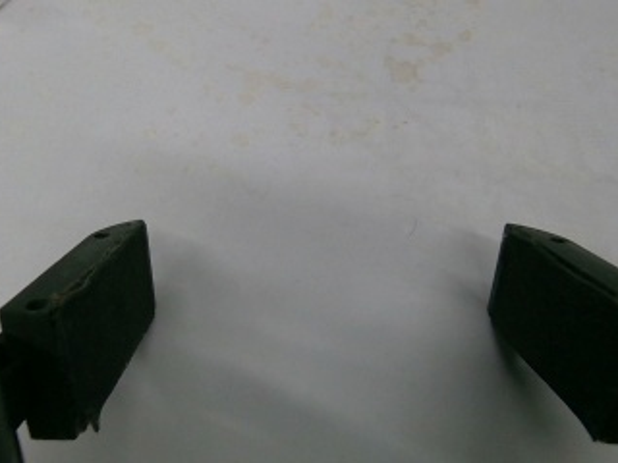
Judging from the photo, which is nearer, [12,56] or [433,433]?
[433,433]

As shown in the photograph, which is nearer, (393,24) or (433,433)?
(433,433)

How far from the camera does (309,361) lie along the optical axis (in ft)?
0.319

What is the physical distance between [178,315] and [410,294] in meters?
0.057

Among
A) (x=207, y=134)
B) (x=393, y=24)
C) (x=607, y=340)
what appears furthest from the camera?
(x=393, y=24)

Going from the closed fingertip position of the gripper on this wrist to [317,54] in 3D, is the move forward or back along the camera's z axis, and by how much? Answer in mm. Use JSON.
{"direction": "forward", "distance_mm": 31}

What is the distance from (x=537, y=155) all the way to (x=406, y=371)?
0.079m

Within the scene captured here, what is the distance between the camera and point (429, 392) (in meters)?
0.096

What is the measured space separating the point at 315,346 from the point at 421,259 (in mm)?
36

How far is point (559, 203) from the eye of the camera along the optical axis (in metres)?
0.122

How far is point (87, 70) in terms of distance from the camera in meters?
0.134

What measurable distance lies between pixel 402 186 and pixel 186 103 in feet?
0.234

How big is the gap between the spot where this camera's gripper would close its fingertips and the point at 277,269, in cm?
1.3

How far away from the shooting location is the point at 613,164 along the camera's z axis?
130 mm

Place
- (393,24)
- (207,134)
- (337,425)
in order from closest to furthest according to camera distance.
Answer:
(337,425) → (207,134) → (393,24)

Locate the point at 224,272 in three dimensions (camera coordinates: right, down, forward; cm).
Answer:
(-2.1, 1.1, 10.5)

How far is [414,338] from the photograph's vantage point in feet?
0.333

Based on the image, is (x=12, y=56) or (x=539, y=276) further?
(x=12, y=56)

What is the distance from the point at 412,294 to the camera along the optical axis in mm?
107

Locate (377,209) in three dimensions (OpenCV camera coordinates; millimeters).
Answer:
(19, -6, 117)

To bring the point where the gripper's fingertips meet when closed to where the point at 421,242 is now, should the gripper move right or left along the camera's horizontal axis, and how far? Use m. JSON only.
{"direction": "right", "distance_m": 0.027}

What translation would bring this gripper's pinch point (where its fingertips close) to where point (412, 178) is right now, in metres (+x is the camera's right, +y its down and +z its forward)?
(0.027, -0.022, 0.010)

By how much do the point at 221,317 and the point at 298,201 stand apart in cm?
3.8

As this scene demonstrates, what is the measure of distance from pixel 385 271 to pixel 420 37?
0.301 feet

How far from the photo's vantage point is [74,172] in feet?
0.379

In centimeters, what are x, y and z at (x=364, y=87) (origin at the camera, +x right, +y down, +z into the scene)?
(1.8, -4.7, 13.8)

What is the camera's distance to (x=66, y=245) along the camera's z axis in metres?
0.105
